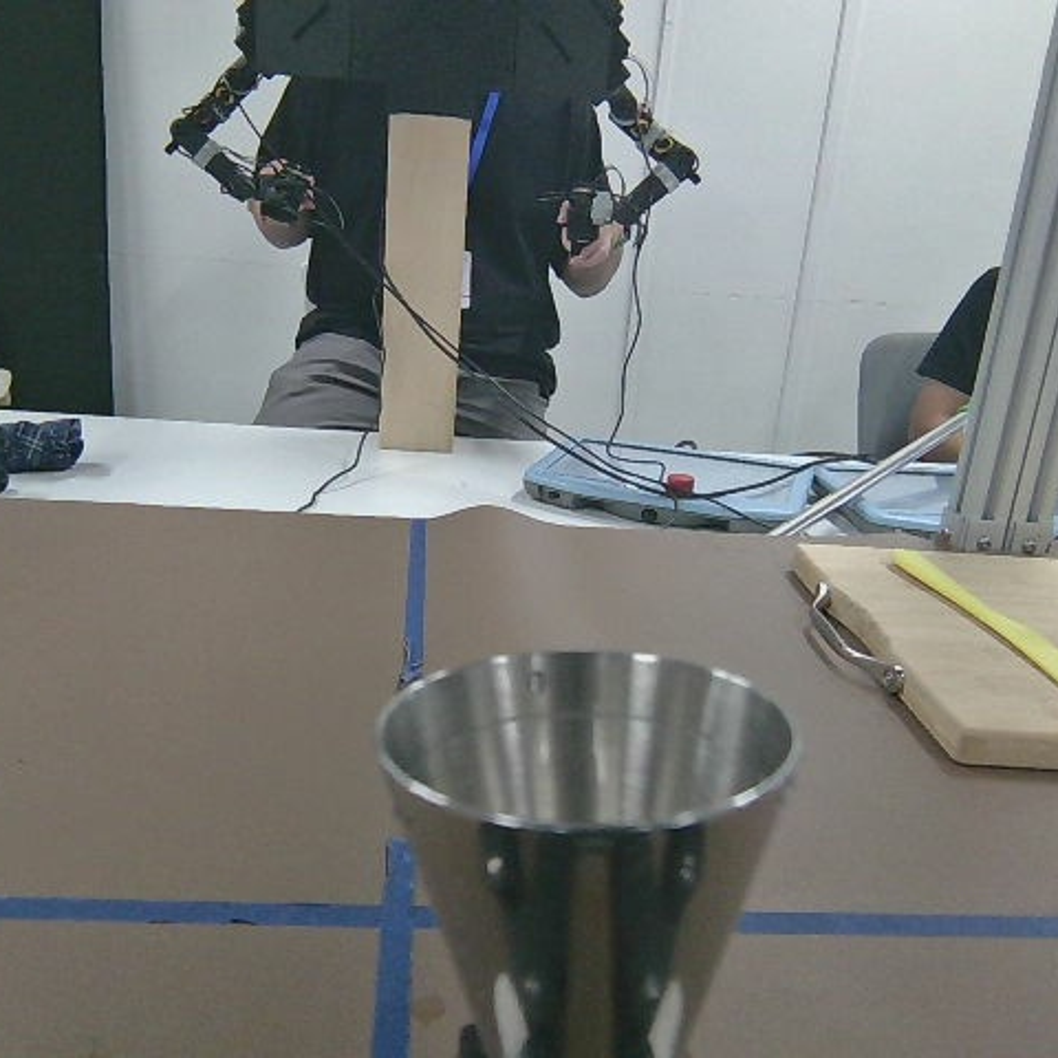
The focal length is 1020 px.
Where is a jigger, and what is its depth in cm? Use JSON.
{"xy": [598, 893], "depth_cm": 18.8}
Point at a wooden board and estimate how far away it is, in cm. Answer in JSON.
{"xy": [979, 699], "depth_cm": 45.0}
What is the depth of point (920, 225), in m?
2.522
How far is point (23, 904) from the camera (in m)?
0.312
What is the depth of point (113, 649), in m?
0.479
